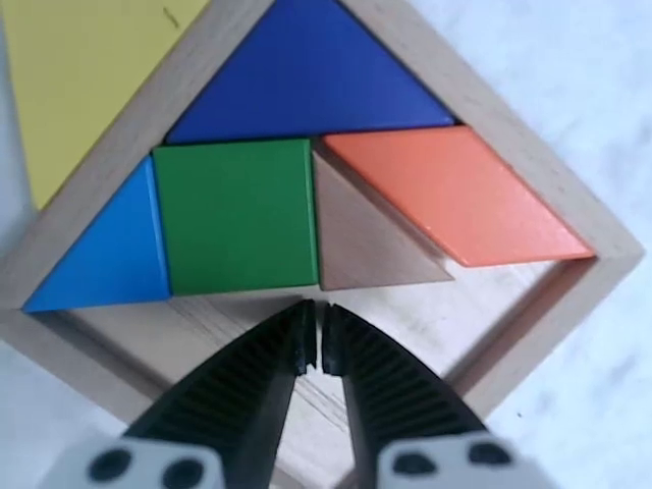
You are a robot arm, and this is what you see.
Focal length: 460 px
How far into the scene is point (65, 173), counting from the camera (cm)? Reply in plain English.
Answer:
From the lens, point (65, 173) is about 10.5 cm away.
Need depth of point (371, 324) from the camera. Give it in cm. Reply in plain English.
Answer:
The distance from the camera to point (371, 324) is 11.4 cm.
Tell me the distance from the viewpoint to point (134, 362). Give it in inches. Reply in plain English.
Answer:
The distance from the camera to point (134, 362) is 4.8 in.
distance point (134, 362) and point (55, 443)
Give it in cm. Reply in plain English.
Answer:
Point (134, 362) and point (55, 443) are 3.2 cm apart.
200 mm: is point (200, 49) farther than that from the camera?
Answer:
no
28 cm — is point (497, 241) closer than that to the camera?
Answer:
yes
